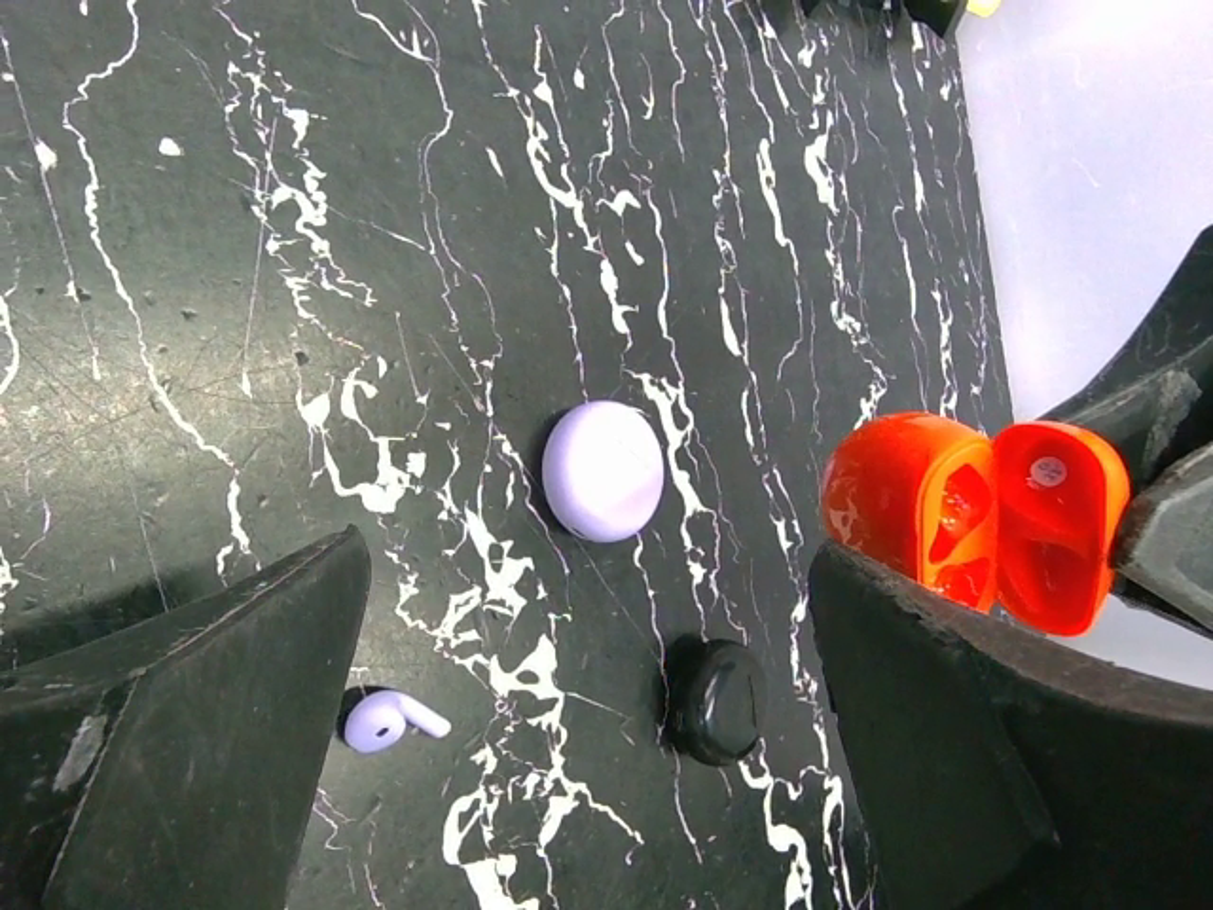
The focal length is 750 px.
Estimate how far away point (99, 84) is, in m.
0.174
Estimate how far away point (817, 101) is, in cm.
40.2
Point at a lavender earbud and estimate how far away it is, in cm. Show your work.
Position in the image: (381, 719)
Edge pixels: (343, 728), (430, 709)
Span in pixels = sqrt((430 - 343)^2 + (728 - 709)^2) = 89 px
Physical span: about 2.6 cm
Distance = focal length * physical span / span in pixels = 750 * 2.6 / 89 = 21.9 cm
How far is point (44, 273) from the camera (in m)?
0.165
